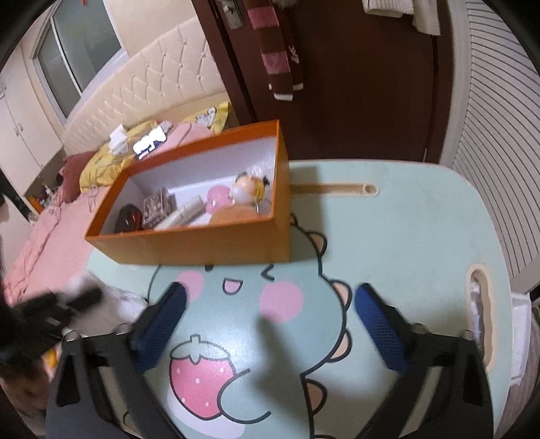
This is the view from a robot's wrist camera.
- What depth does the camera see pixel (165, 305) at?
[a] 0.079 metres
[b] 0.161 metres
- a
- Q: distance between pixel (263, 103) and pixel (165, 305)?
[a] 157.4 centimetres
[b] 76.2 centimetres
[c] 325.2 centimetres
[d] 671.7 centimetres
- b
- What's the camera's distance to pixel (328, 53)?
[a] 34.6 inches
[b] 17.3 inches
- b
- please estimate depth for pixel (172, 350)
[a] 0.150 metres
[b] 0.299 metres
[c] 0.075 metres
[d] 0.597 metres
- a
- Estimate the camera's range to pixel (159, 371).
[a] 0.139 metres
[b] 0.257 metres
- a
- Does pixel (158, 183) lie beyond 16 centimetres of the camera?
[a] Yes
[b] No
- a
